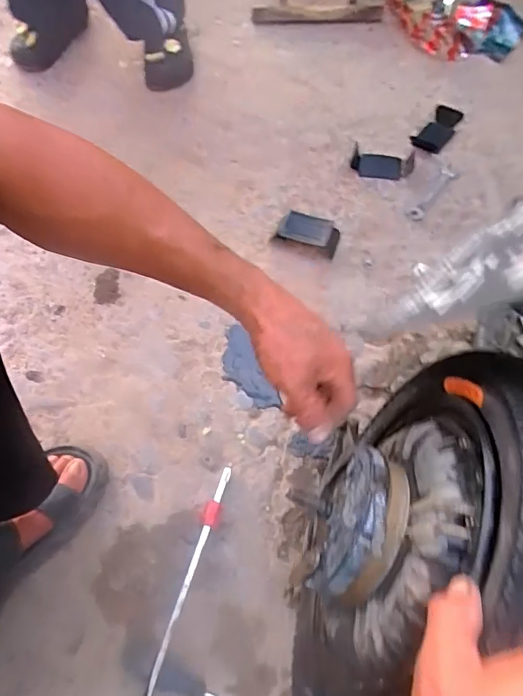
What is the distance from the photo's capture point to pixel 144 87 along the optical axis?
1055mm

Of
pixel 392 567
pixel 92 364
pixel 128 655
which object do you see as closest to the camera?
pixel 392 567

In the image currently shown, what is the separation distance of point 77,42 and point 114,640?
1.29 m

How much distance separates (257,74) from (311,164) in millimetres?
325

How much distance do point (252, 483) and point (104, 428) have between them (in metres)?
0.22

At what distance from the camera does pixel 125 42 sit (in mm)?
1060

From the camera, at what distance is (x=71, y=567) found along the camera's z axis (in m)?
0.57

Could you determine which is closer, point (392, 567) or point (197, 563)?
point (392, 567)

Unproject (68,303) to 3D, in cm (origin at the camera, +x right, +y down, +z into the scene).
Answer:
(-31.7, -7.1, 75.5)

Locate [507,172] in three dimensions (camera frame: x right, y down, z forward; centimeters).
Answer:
(43.8, -31.3, 88.8)

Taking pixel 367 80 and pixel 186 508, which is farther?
pixel 367 80

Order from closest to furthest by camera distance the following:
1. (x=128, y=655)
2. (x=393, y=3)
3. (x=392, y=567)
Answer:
(x=392, y=567), (x=128, y=655), (x=393, y=3)

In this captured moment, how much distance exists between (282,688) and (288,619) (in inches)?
2.61

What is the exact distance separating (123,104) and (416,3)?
29.55 inches

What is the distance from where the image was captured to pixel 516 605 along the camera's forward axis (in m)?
0.25

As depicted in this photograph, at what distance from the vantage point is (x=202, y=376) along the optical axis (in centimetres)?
69.3

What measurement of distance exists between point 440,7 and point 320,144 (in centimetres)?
51.9

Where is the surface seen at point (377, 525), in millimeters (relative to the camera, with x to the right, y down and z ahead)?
(83, 131, 347)

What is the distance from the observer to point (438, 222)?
825 millimetres

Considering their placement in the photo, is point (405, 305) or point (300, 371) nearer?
point (300, 371)

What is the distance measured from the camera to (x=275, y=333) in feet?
1.26

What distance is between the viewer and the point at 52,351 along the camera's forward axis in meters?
0.71

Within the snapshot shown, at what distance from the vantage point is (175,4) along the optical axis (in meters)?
1.12
